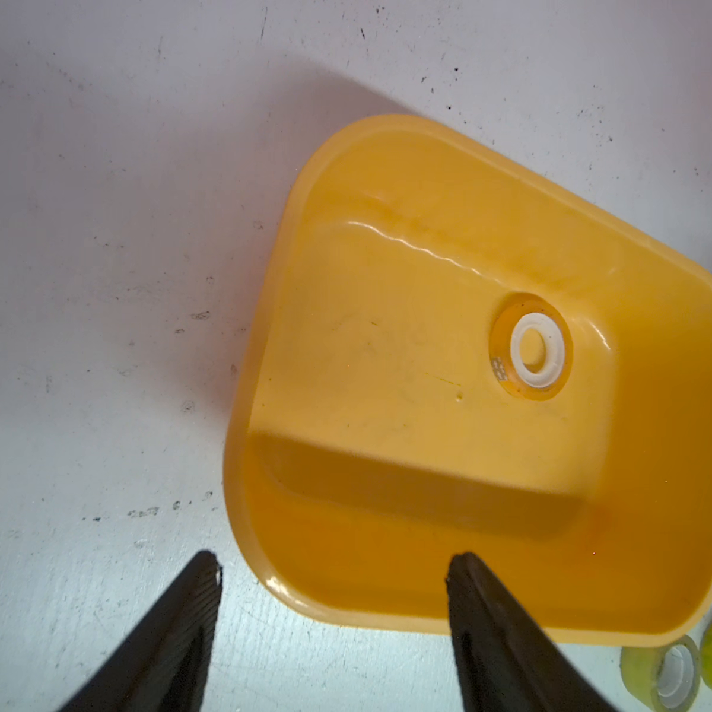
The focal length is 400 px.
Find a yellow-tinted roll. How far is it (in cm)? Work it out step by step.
Location: (660, 671)
Opposite edges: (621, 674), (699, 674)
Span in pixels = 699 − 621 = 78 px
Physical span ≈ 5.0 cm
Distance = focal length × physical span / span in pixels = 400 × 5.0 / 78 = 25.6 cm
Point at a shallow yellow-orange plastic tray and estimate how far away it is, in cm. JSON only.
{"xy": [396, 461], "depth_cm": 20.7}
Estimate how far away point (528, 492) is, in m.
0.233
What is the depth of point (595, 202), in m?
0.259
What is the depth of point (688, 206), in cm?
29.1
